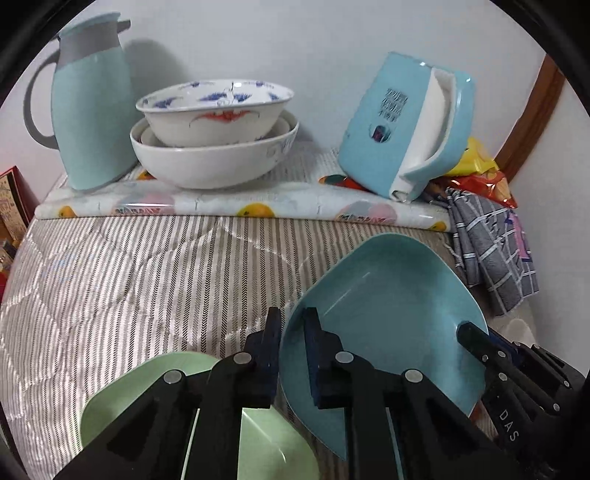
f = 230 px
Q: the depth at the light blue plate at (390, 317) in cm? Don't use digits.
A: Fourteen centimetres
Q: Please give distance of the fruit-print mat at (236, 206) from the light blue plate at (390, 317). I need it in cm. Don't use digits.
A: Seventeen centimetres
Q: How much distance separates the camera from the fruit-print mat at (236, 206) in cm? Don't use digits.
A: Twenty-two centimetres
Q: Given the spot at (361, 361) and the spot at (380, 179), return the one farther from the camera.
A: The spot at (380, 179)
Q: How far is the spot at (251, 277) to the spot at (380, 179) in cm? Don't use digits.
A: Twenty-one centimetres
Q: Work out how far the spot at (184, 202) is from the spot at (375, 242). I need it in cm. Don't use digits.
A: Eighteen centimetres
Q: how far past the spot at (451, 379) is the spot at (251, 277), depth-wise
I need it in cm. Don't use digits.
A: Eight centimetres
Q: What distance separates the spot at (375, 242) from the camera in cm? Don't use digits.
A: Fourteen centimetres
